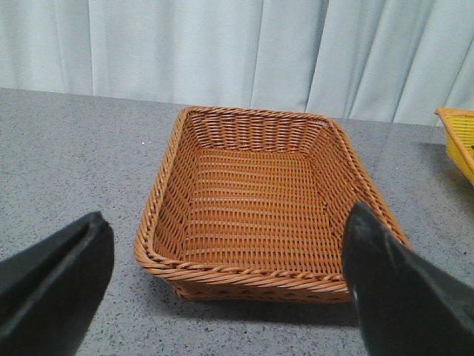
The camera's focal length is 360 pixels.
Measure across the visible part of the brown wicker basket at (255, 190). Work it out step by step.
Physical span ~ 24.1 cm
Edge pixels: (147, 202), (387, 207)
Span in pixels = sqrt((387 - 147)**2 + (207 - 202)**2) = 240 px
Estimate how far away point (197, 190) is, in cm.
46.5
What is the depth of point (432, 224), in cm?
47.0
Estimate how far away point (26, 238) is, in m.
0.380
